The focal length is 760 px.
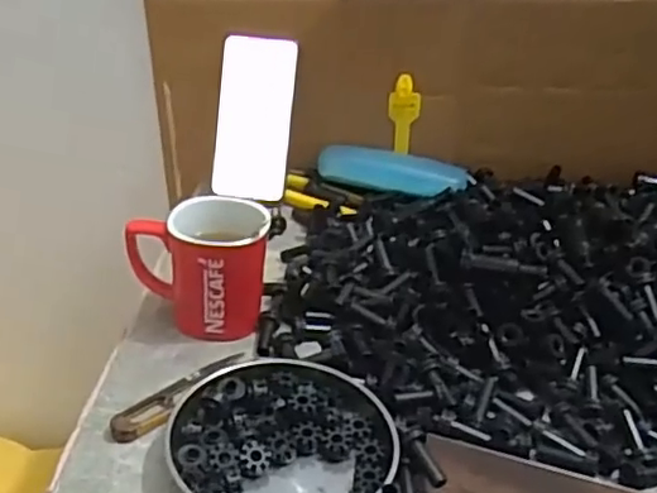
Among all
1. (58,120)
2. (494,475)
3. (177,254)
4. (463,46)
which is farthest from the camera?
(58,120)

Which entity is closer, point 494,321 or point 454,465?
point 454,465

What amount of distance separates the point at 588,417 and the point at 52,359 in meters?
0.808

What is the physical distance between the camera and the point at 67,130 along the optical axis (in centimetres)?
103.7

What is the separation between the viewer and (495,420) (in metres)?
0.517

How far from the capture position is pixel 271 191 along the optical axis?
0.796 m

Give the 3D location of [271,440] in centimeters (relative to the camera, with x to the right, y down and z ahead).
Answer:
(-3.7, 12.5, 48.5)

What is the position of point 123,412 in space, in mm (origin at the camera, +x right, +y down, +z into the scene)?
(-138, 112, 504)

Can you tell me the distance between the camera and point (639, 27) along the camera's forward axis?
30.10 inches

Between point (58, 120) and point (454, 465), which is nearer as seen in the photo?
point (454, 465)

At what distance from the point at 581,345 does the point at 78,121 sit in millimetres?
745

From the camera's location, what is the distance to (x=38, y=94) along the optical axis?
101.7 centimetres

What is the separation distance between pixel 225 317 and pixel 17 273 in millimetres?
593

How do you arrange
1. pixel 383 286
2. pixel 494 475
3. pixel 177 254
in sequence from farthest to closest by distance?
pixel 383 286, pixel 177 254, pixel 494 475

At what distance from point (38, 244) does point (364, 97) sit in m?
0.525

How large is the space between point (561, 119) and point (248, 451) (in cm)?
55.5

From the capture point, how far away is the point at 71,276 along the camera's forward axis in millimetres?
1079

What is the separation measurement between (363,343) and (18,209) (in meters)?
0.664

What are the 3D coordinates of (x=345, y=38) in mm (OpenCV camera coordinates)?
(18, -217, 794)

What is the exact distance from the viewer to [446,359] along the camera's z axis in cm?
57.5

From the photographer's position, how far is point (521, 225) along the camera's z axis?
68.4 cm

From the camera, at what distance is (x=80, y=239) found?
3.519ft

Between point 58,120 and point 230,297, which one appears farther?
point 58,120
